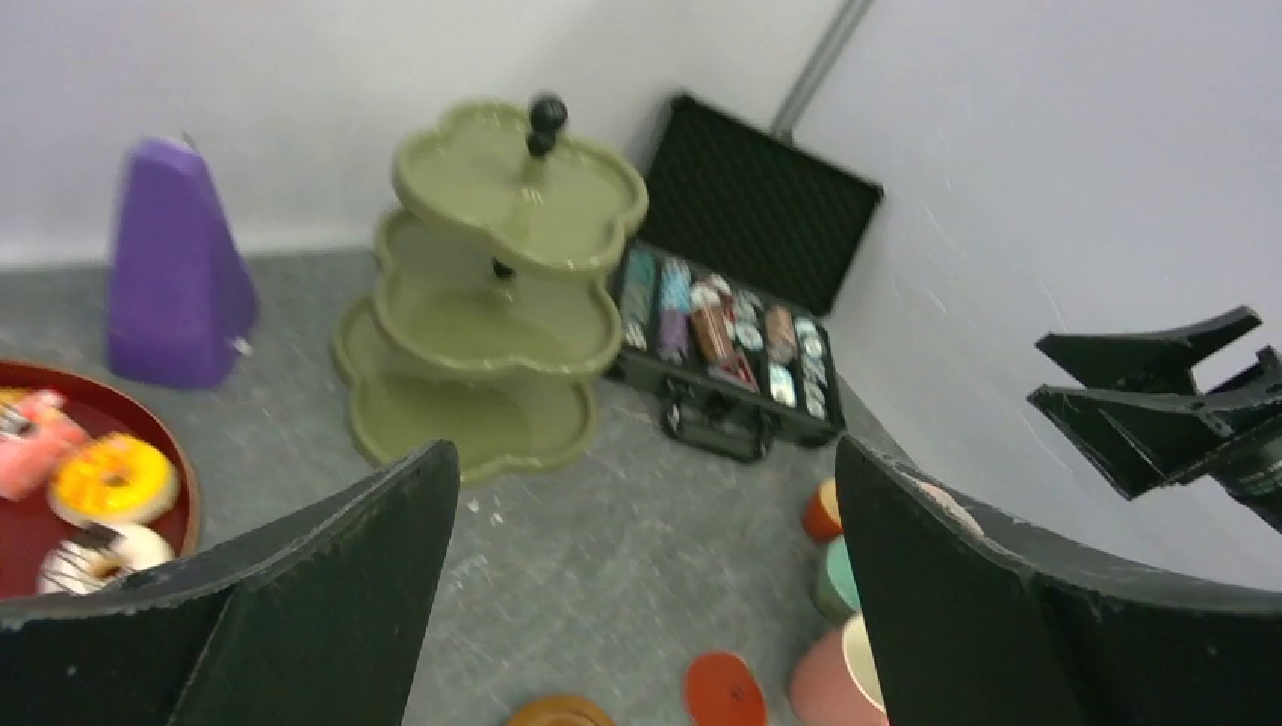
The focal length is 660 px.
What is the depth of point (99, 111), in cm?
53.7
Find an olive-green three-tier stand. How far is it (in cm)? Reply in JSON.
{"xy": [473, 347], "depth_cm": 53.1}
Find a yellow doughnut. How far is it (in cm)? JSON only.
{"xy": [114, 487], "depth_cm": 45.3}
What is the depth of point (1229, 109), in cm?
64.0
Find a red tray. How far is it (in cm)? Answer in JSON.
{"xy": [105, 409], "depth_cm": 50.6}
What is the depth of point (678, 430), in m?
0.740
